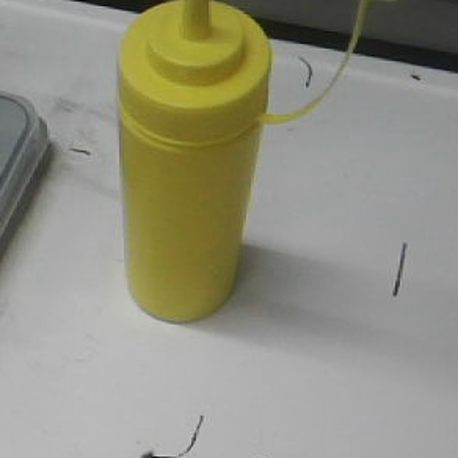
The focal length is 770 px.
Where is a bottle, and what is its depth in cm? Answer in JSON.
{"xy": [195, 55], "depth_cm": 28.7}
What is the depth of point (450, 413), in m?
0.403
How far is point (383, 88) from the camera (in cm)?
51.4
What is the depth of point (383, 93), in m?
0.512
